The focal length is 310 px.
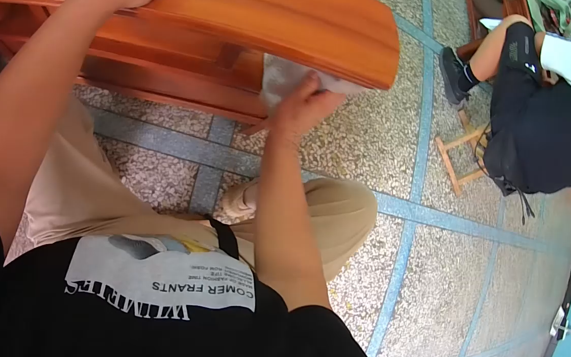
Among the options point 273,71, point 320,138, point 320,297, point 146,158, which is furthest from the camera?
point 320,138

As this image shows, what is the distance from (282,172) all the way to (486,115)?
1.479m

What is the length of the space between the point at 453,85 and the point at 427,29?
0.275 metres

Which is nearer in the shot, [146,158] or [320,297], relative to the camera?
[320,297]

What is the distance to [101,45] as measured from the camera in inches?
15.66

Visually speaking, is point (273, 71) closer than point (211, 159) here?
Yes

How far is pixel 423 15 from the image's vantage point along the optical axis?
1192mm

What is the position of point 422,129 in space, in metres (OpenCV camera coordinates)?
(0.563, -0.186, 1.176)

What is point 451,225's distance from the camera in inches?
48.61

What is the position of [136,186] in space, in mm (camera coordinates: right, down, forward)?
(-405, 25, 793)

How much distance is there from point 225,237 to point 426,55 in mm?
1183

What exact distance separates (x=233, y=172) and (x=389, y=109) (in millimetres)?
624

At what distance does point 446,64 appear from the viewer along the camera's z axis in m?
1.180

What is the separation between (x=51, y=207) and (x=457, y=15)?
5.950 ft

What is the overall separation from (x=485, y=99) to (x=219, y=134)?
137.3 cm

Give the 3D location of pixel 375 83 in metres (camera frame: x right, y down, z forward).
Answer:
(0.113, -0.114, 0.363)

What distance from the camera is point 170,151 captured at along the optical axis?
831mm

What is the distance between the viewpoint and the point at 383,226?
108.9 cm

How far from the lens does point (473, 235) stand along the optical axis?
1.296 meters

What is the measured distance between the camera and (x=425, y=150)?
3.879ft

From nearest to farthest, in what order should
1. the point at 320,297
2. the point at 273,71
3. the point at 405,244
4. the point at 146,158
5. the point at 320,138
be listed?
the point at 320,297, the point at 273,71, the point at 146,158, the point at 320,138, the point at 405,244

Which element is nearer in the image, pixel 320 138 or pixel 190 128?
pixel 190 128

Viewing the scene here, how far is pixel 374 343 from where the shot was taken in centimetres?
106.8
